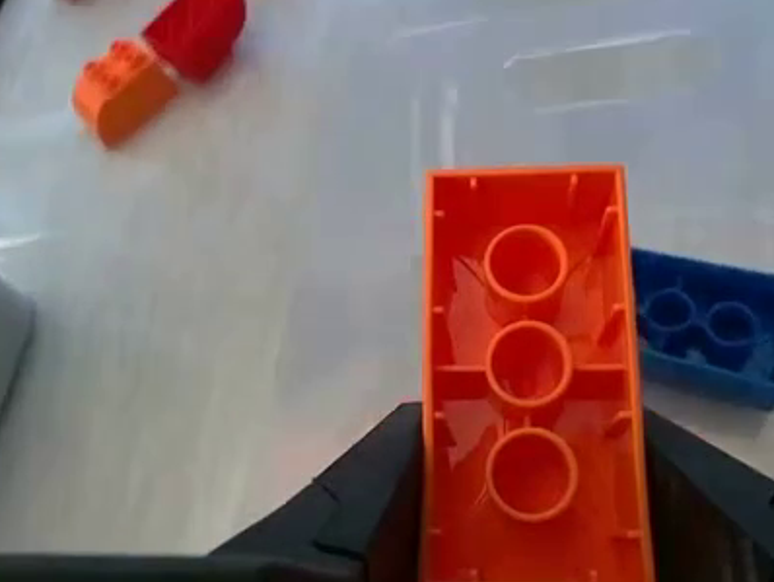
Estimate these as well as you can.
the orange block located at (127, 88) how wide approx. 1.8 inches
